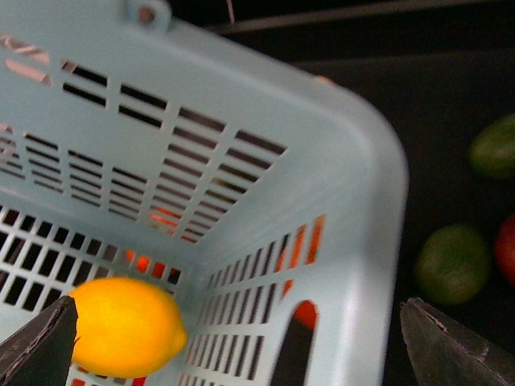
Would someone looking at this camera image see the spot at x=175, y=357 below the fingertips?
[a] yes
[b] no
a
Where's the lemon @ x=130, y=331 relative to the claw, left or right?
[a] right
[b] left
b
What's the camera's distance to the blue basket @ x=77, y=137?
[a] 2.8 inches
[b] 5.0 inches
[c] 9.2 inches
c
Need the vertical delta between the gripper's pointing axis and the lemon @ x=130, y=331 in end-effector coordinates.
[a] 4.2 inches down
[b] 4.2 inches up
a
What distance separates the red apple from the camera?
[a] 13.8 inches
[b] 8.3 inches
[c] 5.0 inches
a
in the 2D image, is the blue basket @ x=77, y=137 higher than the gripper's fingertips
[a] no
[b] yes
b
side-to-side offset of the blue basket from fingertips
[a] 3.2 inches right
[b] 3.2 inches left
b
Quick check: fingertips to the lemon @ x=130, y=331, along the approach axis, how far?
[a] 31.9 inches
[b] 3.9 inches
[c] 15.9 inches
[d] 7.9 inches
b
